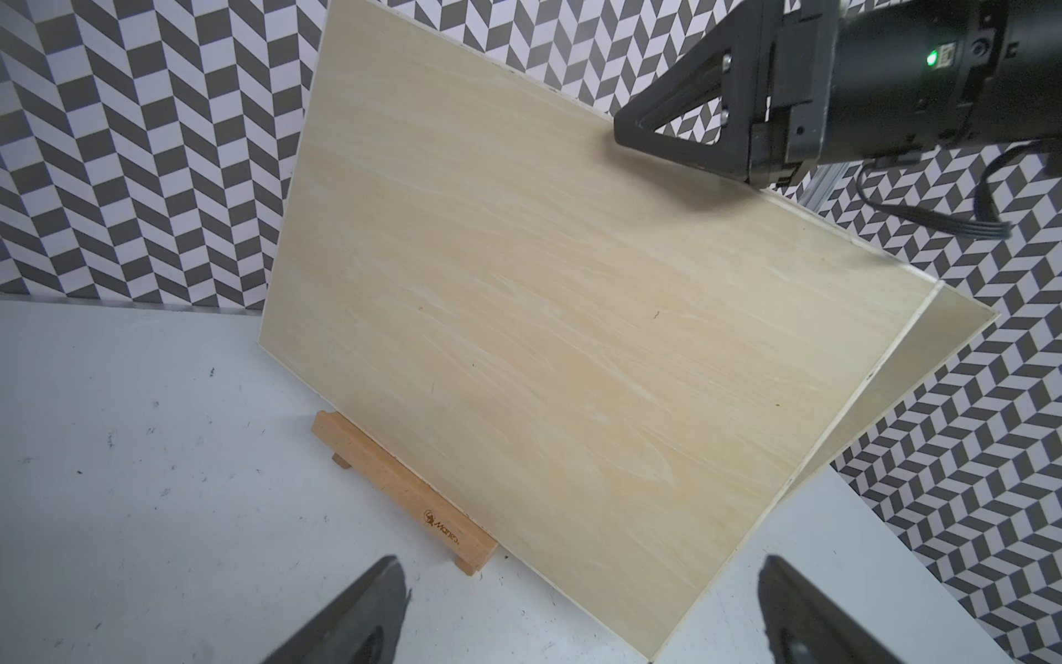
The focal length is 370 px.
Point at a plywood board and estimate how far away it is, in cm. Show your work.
Location: (588, 326)
Edges: (311, 103), (796, 473)
Apparent size = √((796 - 311)² + (473 - 103)²) = 610 px
Real size ≈ 40.6 cm
Distance from the camera = focal length · real size / apparent size = 370 · 40.6 / 610 = 24.6 cm
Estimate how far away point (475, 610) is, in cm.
30.6
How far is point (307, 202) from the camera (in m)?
0.302
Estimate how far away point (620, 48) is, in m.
0.476
